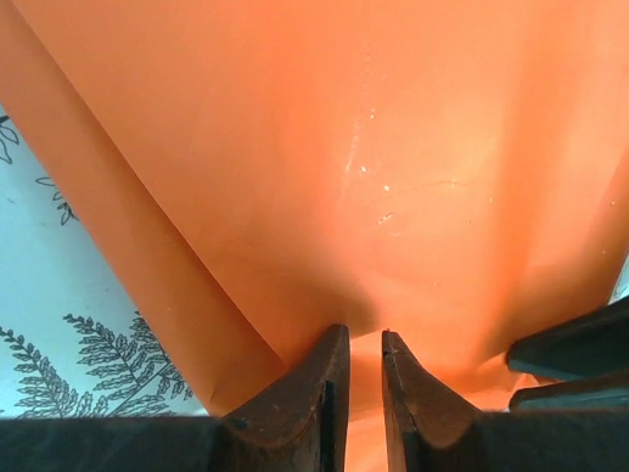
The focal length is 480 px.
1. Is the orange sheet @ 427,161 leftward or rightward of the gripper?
right
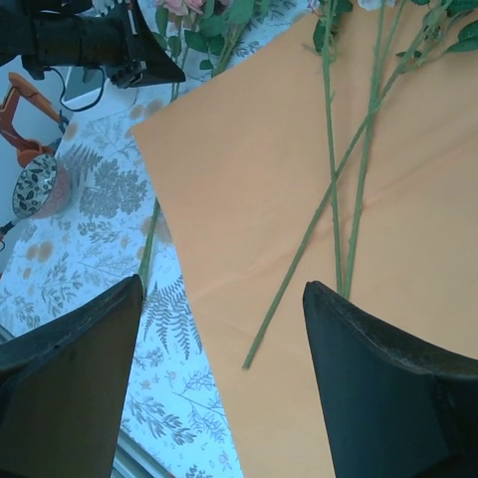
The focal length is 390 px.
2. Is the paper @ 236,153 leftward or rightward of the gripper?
right
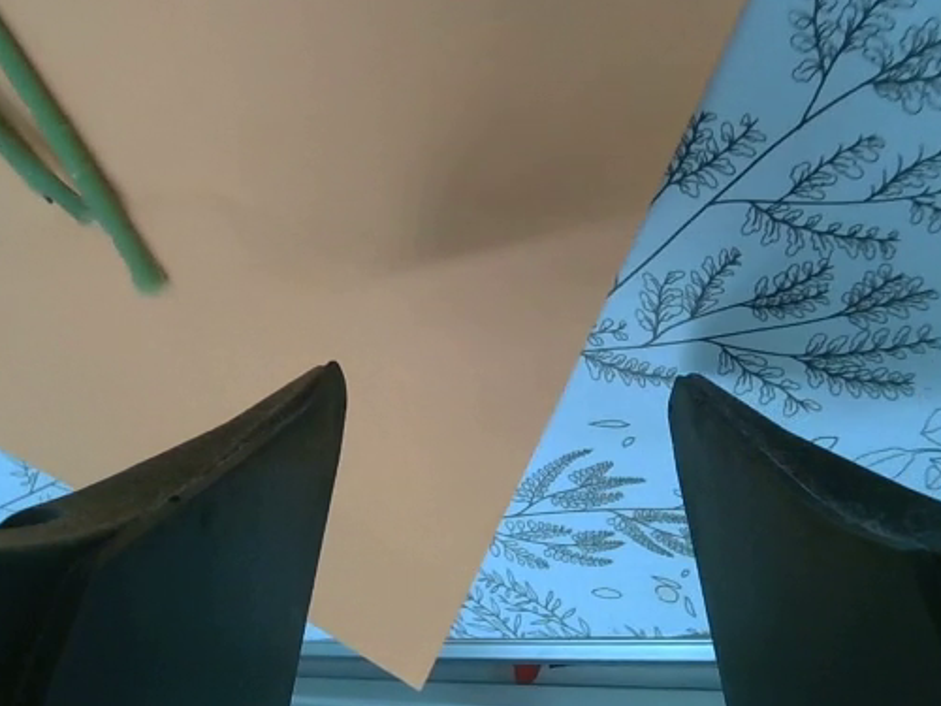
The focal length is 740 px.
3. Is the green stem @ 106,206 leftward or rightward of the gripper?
left
